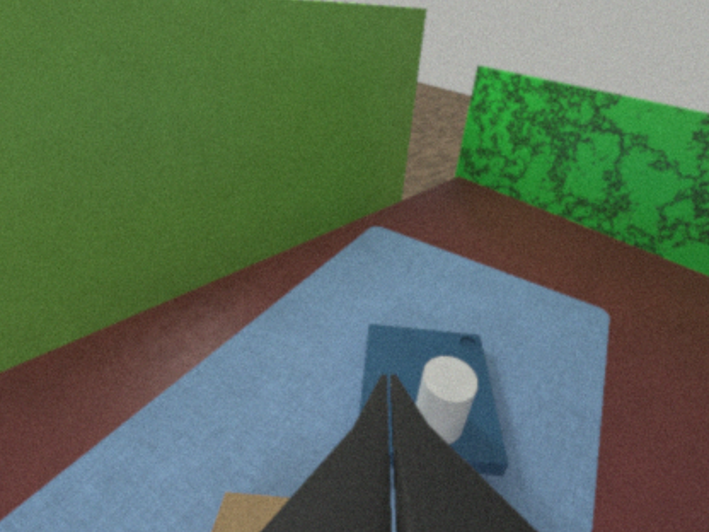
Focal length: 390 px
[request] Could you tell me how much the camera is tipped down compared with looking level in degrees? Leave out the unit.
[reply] 37
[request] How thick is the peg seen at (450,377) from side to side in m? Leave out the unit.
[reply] 0.048
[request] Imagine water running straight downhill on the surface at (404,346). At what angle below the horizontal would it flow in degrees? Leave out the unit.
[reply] 0
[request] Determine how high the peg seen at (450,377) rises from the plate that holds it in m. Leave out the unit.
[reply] 0.064
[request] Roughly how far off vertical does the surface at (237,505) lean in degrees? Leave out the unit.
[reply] 90
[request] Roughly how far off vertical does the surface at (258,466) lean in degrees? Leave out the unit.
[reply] 90
